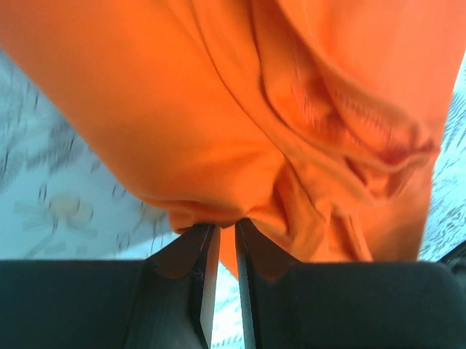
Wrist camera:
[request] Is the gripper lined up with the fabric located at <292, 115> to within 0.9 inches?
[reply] No.
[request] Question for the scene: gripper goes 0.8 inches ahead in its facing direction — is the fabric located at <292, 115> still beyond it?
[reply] Yes.
